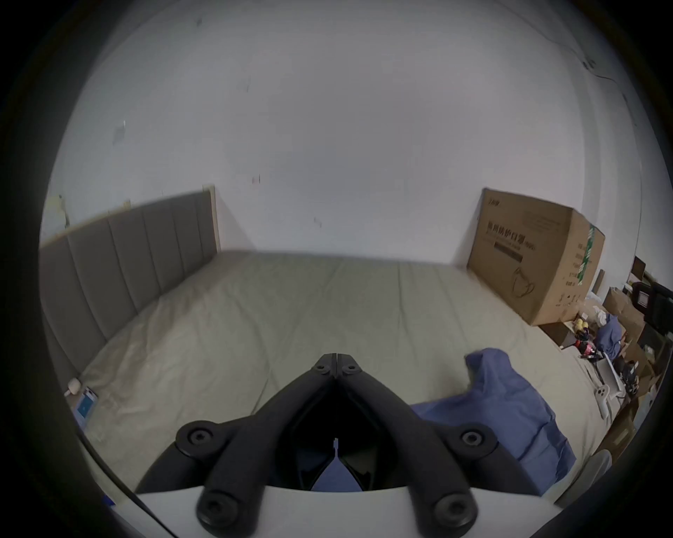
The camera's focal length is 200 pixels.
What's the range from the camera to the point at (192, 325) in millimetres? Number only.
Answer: 462
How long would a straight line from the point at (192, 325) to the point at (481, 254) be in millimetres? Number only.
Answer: 1345
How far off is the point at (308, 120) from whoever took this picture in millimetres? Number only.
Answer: 780
